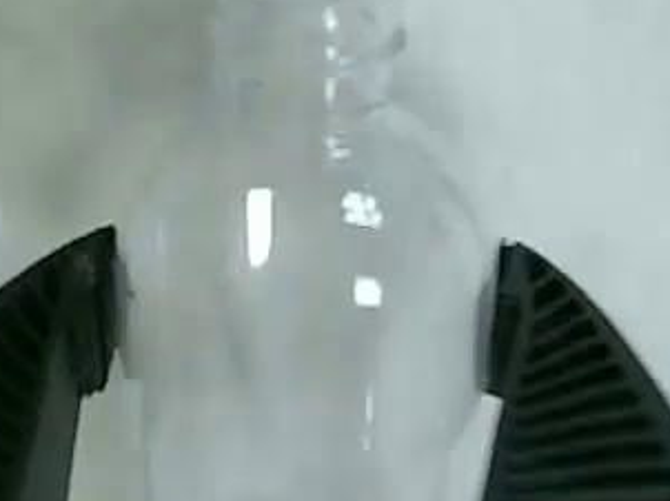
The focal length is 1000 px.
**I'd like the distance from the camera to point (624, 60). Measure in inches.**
5.3

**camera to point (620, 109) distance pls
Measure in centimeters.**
13.8

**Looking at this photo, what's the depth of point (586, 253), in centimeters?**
14.6

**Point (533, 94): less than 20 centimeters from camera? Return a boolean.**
true

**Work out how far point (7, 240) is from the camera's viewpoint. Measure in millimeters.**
138

